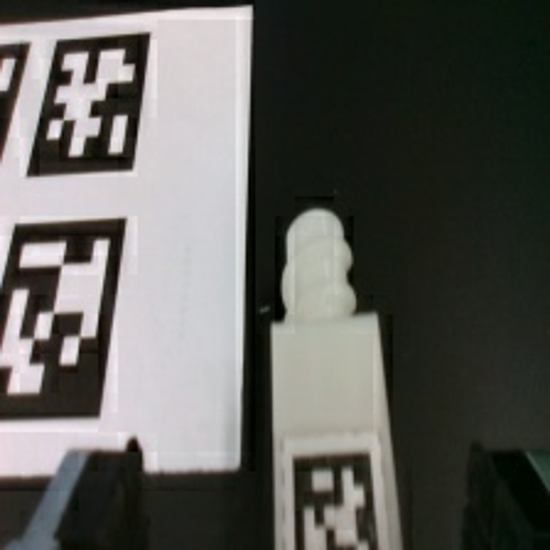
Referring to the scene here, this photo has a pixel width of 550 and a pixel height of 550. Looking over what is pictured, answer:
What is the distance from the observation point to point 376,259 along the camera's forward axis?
5.90 inches

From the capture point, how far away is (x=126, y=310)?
0.485 ft

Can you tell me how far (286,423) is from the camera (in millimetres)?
102

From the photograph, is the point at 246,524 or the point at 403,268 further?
the point at 403,268

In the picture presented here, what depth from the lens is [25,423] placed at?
0.448ft

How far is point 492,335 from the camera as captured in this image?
139mm

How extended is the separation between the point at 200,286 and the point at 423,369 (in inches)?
3.30

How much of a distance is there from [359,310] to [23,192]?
0.144 m

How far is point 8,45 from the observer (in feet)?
0.637

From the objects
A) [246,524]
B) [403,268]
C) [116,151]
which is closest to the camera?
[246,524]

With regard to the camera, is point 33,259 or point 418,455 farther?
point 33,259

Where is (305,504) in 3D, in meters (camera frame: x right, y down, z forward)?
(0.007, 0.032, 0.096)

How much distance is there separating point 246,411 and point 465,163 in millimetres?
107

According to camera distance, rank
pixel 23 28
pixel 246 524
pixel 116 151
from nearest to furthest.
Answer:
pixel 246 524
pixel 116 151
pixel 23 28

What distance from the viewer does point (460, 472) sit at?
12.5 cm

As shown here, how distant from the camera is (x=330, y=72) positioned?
0.180 m

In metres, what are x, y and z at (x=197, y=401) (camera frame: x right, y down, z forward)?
(-0.028, 0.026, 0.136)

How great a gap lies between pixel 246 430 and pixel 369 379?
47 millimetres

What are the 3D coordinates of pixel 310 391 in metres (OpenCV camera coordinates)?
(0.009, 0.018, 0.104)

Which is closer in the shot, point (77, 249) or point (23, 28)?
point (77, 249)

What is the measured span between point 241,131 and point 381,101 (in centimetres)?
6.3

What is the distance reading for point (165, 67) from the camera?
18.5 centimetres
